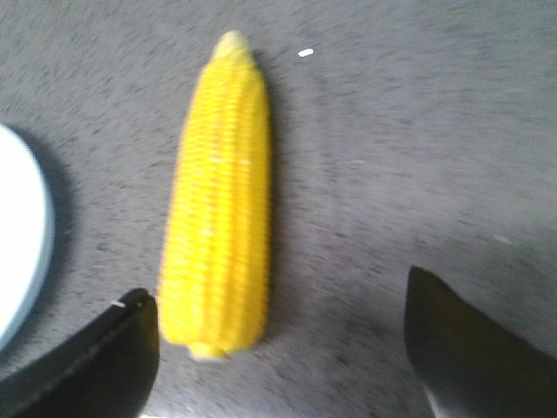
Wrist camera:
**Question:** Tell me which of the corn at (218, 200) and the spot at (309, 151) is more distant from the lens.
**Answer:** The spot at (309, 151)

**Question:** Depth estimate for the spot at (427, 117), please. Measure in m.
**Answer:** 0.25 m

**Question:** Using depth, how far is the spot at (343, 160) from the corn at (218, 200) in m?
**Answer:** 0.09 m

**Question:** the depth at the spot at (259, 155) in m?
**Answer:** 0.22 m

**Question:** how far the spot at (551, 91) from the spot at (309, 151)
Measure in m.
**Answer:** 0.14 m

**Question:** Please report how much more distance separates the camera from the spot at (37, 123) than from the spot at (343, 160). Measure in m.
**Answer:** 0.05 m

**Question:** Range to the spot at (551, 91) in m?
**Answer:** 0.24 m

